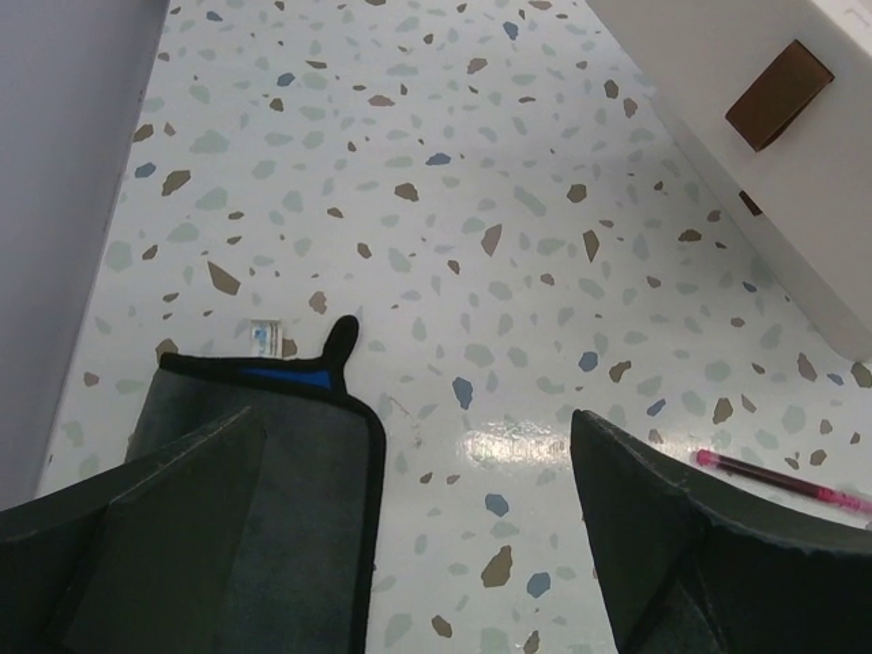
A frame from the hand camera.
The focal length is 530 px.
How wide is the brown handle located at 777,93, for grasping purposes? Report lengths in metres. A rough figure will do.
Approximately 0.02 metres.
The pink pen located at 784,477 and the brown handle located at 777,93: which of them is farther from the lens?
The pink pen.
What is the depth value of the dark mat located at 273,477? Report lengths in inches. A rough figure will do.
Approximately 13 inches.
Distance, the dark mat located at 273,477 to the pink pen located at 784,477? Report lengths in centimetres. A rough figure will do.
Approximately 32 centimetres.
